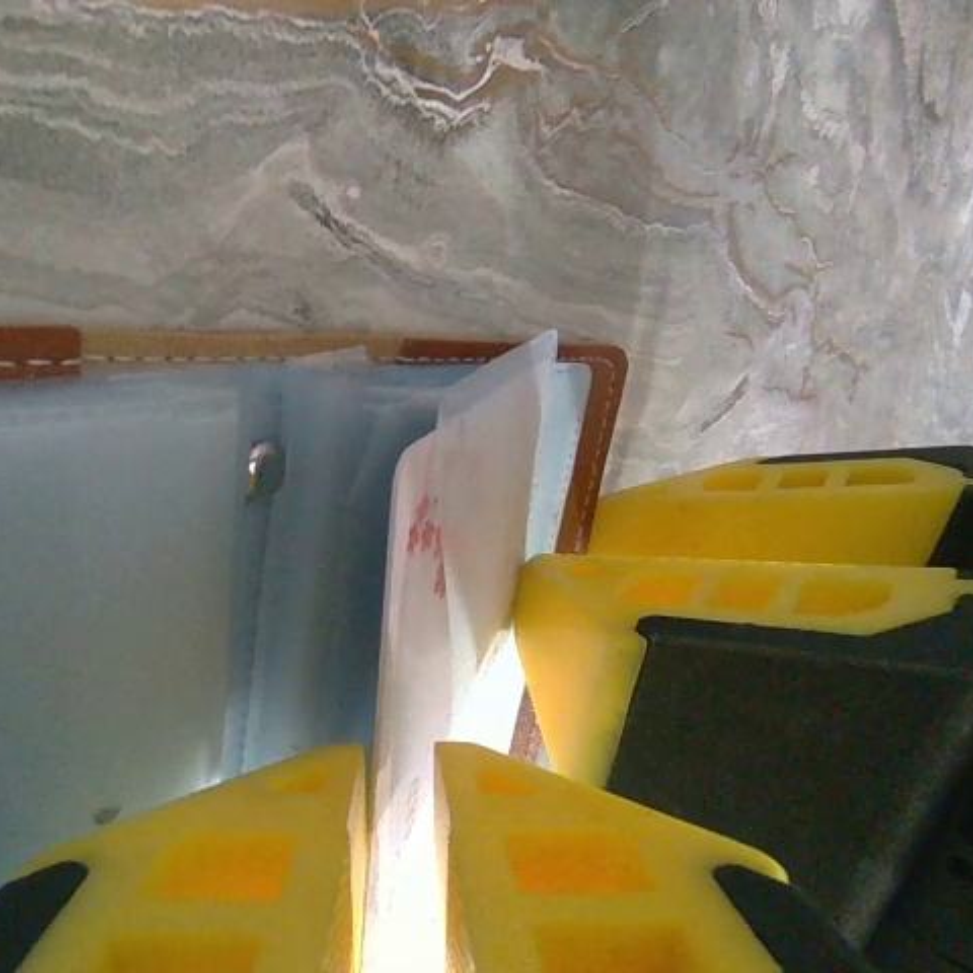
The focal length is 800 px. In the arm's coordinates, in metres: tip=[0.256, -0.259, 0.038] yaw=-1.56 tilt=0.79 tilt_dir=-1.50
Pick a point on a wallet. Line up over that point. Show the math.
Wallet: at (61, 572)
Going straight down, the gripper lands at: (301, 715)
Offset right in the picture ≈ -0.026 m
Offset up in the picture ≈ 0.031 m
Picture right, in the arm's axes = (cos(yaw), sin(yaw)) = (cos(-1.56), sin(-1.56)) = (0.011, -1.000)
Picture up, in the arm's axes = (-sin(yaw), cos(yaw)) = (1.000, 0.011)
Move = offset right × picture right + offset up × picture up = -0.026 × (0.011, -1.000) + 0.031 × (1.000, 0.011) = (0.031, 0.026) m
New position = tip + move = (0.256, -0.259) + (0.031, 0.026) = (0.287, -0.233) m
Distance to move = √(0.031² + 0.026²) = 0.040 m
Lined up before the move (within 0.02 m)? 0.040 ≥ 0.02, so no
